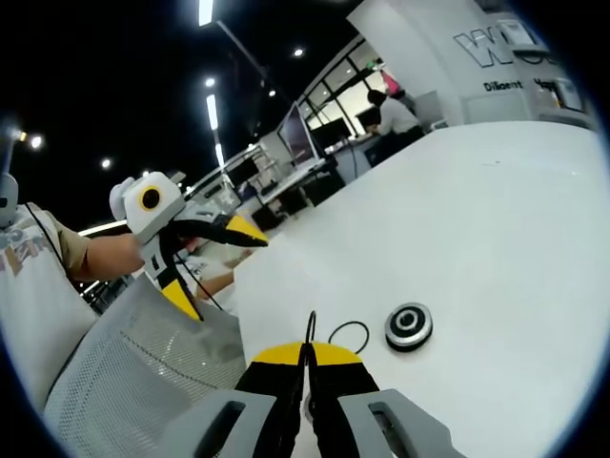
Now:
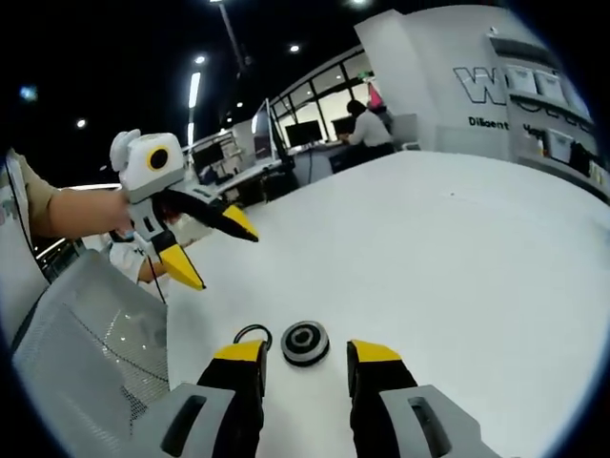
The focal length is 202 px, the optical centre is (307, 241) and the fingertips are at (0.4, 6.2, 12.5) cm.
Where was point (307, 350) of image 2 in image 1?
[412, 333]
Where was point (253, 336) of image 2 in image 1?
[344, 331]
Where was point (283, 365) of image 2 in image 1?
[384, 352]
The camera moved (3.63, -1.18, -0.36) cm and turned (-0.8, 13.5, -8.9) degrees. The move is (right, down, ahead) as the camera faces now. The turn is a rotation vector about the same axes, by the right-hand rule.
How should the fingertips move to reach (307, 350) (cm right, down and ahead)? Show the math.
Same point in image 1: (412, 333)
Lens distortion: too large to triangulate
Depth by eye: about 14.9 cm
Right of the camera: about 0.0 cm
Down from the camera: about 8.9 cm
From the fingertips = (right, down, depth) - fingertips = (0.0, 8.9, 14.9) - (0.4, 6.2, 12.5) = (-0.4, 2.7, 2.4) cm
Between the fingers? no
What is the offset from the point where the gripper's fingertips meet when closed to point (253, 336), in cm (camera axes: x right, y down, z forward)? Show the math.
Same point in image 1: (344, 331)
Lens distortion: too large to triangulate
Depth by eye: about 19.8 cm
Right of the camera: about -6.0 cm
Down from the camera: about 10.3 cm
From the fingertips = (right, down, depth) - fingertips = (-6.0, 10.3, 19.8) - (0.4, 6.2, 12.5) = (-6.4, 4.1, 7.3) cm
Between the fingers? no
